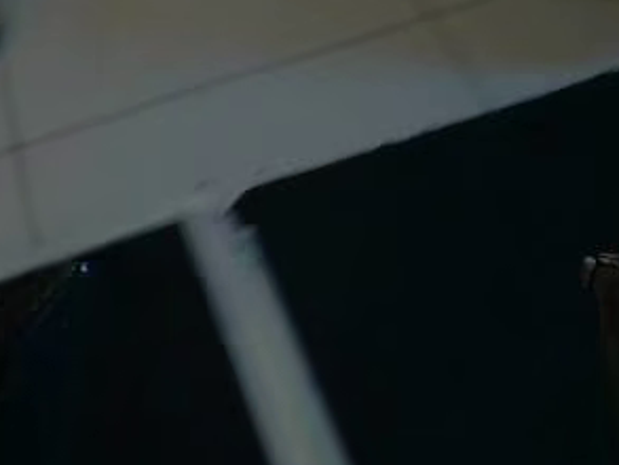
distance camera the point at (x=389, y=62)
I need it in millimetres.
around 1020 mm
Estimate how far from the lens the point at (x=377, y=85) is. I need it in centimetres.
around 100.4 cm
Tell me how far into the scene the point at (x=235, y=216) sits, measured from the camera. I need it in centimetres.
around 92.9 cm
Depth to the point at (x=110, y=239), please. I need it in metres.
around 0.934 m
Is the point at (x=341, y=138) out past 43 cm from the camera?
yes
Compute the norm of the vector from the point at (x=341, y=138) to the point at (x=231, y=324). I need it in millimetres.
around 251 mm
